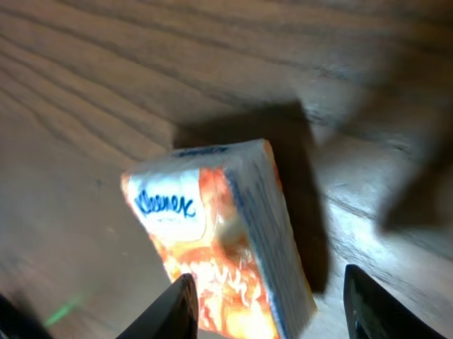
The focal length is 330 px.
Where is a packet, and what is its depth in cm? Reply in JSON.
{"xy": [206, 197], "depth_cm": 9.1}
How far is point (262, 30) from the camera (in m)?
0.092
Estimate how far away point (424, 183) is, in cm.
8.7
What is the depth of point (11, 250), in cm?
34.6
